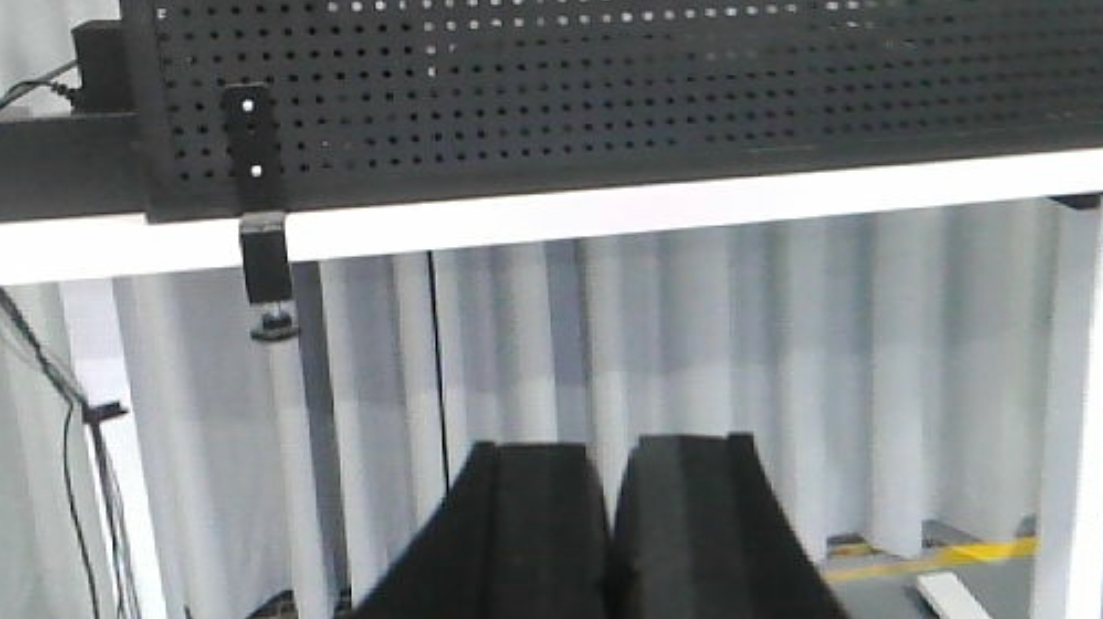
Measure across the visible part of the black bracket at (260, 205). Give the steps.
Real size ≈ 18.3 cm
Endpoints: (246, 85), (277, 341)
Size in the image = √((277 - 246)² + (341 - 85)²) = 258 px
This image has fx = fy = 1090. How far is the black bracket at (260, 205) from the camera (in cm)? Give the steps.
Depth = focal length × real size / size in the image = 1090 × 18.3 / 258 = 77.3 cm
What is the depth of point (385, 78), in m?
0.78
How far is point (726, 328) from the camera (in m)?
1.62
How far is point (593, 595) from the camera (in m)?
0.09
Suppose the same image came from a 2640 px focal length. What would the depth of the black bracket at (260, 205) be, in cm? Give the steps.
Depth = focal length × real size / size in the image = 2640 × 18.3 / 258 = 187.3 cm
